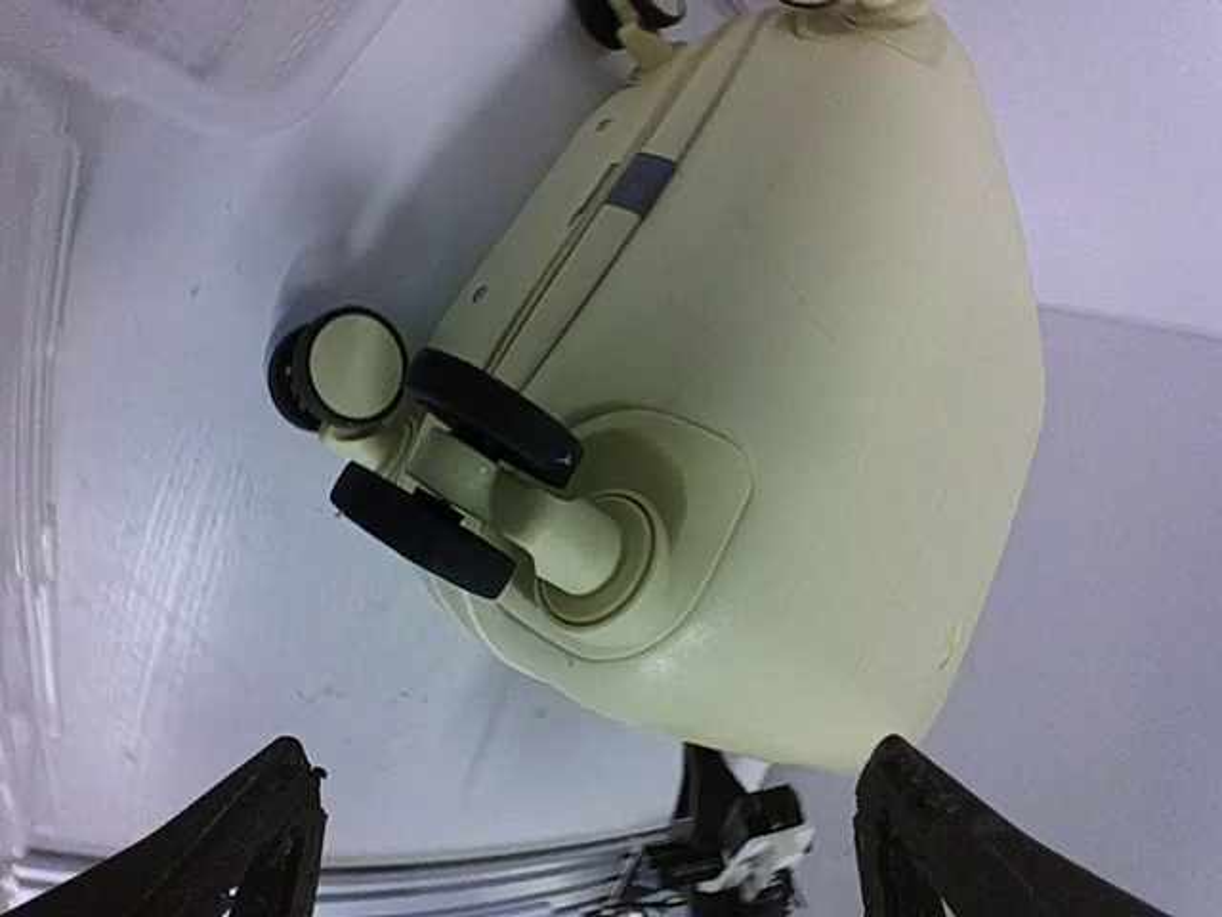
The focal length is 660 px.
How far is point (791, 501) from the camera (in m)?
0.18
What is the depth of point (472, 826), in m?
0.44
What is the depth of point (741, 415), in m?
0.18
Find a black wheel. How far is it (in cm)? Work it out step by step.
Pixel: (493, 419)
Opposite edges: (410, 367), (575, 469)
Size in the image = sqrt((575 - 410)^2 + (469 - 367)^2) = 194 px
True size ≈ 4.7 cm
Distance from the camera = focal length * true size / size in the image = 660 * 4.7 / 194 = 16.0 cm
